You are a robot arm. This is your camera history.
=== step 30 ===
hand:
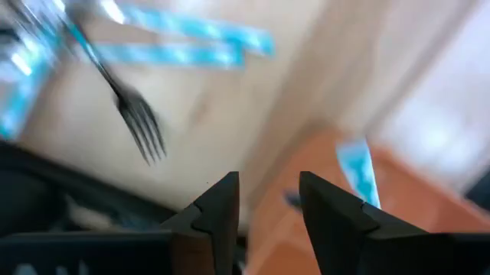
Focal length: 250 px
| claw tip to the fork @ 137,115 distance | 124 millimetres. |
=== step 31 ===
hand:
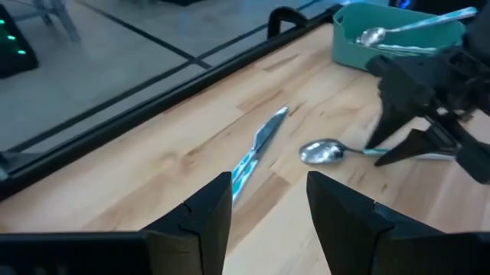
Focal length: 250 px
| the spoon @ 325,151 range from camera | 320 millimetres. |
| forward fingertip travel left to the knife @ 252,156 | 195 millimetres. |
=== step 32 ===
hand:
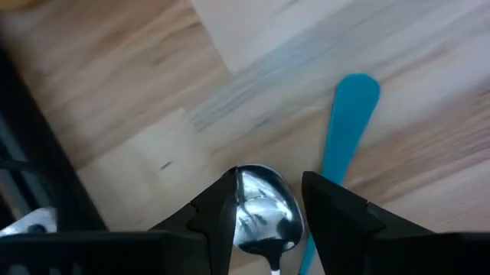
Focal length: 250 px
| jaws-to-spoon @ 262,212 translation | Left 3 millimetres, down 14 millimetres, back 2 millimetres. |
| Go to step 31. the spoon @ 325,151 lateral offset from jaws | Right 90 millimetres. |
